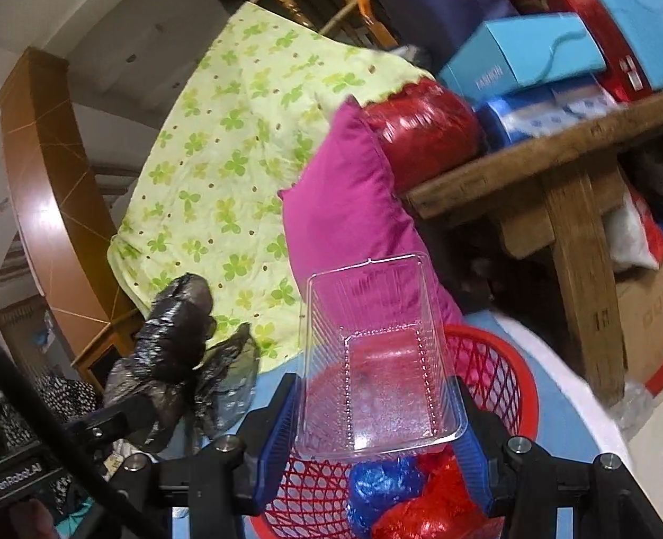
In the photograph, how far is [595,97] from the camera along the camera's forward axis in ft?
1.179

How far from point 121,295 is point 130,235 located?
0.896 ft

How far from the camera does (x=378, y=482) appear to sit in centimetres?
21.1

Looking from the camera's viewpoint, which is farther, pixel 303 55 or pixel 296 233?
pixel 303 55

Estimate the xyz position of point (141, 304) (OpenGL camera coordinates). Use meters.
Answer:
(-0.847, -0.136, -1.263)

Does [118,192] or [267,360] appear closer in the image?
[267,360]

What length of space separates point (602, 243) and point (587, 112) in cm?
21.6

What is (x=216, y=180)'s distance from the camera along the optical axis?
1200 mm

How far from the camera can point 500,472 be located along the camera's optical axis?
6.2 centimetres

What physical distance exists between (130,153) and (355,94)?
12.088 feet

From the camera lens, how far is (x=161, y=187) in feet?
4.083

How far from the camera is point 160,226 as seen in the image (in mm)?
1257

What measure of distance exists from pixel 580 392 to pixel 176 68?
3.761 meters

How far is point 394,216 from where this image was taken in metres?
0.338

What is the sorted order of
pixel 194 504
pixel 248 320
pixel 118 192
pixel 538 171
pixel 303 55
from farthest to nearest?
pixel 118 192 > pixel 248 320 > pixel 303 55 > pixel 538 171 > pixel 194 504

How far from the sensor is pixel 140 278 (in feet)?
4.056

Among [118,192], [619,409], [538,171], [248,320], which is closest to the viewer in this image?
[538,171]

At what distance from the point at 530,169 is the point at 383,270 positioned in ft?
1.106

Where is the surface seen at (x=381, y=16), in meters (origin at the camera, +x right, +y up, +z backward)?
(0.182, 1.157, -1.135)

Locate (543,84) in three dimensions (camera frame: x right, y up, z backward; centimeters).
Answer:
(32.5, 30.8, -37.7)

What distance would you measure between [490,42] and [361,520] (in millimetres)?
588

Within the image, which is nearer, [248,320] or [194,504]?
[194,504]

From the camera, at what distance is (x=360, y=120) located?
0.307 metres
